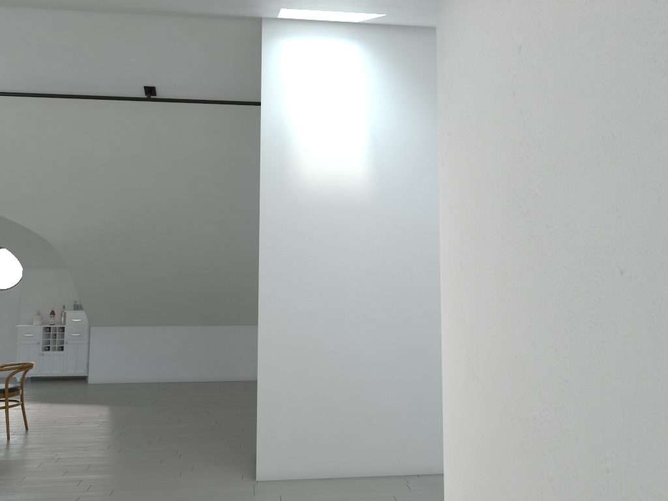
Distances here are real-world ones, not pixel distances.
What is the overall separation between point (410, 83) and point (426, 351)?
2311 millimetres

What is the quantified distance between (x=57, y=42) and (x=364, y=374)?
4.37m

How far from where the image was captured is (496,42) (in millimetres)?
1565

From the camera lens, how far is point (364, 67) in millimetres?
5025

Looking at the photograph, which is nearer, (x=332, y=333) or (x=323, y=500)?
(x=323, y=500)

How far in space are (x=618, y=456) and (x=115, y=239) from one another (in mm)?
7721

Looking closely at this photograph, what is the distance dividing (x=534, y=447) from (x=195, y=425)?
5777mm

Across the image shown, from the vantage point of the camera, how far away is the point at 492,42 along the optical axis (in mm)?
1592

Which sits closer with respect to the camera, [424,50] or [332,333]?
[332,333]

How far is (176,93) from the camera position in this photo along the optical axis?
6237 millimetres

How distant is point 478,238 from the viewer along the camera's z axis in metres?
1.68

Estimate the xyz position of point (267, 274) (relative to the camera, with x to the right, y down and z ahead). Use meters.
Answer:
(-0.55, 0.34, 4.75)

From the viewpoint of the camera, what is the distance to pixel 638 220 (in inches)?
37.8

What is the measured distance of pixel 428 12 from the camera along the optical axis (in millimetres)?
3231

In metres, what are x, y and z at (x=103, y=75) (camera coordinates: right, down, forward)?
(-2.40, -1.64, 6.02)

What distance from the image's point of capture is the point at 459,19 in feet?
6.14

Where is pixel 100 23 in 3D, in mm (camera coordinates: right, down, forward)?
(-2254, -2030, 5589)

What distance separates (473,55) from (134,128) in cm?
554

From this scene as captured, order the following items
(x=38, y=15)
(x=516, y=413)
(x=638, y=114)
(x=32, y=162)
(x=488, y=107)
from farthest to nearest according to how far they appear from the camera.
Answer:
(x=32, y=162) → (x=38, y=15) → (x=488, y=107) → (x=516, y=413) → (x=638, y=114)

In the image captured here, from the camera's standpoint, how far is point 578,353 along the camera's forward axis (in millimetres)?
1142

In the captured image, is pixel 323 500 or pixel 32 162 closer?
pixel 323 500

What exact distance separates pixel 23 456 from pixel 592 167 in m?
5.72

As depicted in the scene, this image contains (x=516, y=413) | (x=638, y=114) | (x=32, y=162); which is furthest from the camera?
(x=32, y=162)
